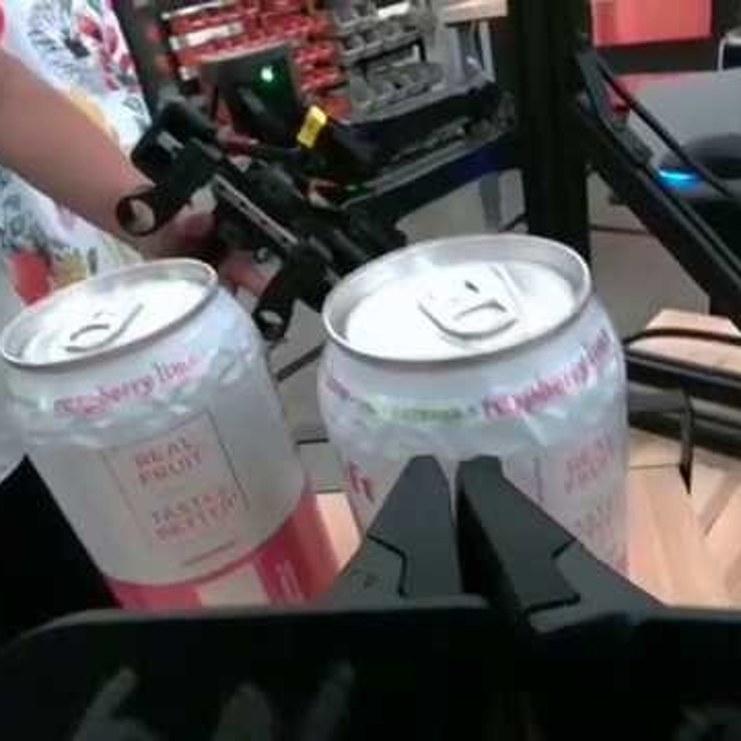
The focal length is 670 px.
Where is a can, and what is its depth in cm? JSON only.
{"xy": [147, 408], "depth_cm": 14.8}
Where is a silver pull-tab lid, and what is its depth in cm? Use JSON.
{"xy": [101, 328], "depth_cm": 16.1}
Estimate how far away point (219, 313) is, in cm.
16.5
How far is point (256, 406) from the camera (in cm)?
17.1
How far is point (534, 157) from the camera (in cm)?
44.4
